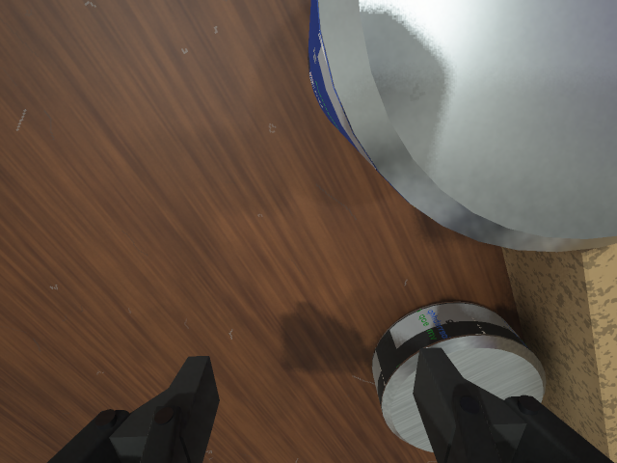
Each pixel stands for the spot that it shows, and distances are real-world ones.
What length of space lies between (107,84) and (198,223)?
2.76 inches

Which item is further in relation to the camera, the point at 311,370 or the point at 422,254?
the point at 311,370

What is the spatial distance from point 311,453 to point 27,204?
9.30 inches

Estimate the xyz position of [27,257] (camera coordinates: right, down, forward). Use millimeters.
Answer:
(-147, 13, 167)

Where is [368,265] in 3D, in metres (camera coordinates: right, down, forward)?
(0.032, 0.018, 0.171)

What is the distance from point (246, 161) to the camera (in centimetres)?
14.9

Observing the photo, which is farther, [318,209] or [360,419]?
[360,419]

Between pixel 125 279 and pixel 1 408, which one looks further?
pixel 1 408

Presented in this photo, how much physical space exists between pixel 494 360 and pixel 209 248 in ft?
0.493

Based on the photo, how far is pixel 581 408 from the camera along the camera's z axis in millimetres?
154

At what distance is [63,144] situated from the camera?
145 millimetres

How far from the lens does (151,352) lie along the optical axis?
0.635 feet

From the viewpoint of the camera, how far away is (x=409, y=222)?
16.2 cm

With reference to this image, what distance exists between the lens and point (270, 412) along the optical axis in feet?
0.705

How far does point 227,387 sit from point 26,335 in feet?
0.397

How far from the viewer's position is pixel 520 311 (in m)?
0.179

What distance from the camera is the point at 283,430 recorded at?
22.2 cm

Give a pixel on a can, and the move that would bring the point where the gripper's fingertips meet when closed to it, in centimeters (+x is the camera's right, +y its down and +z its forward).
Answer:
[469, 350], offset (7.3, 0.7, 4.2)
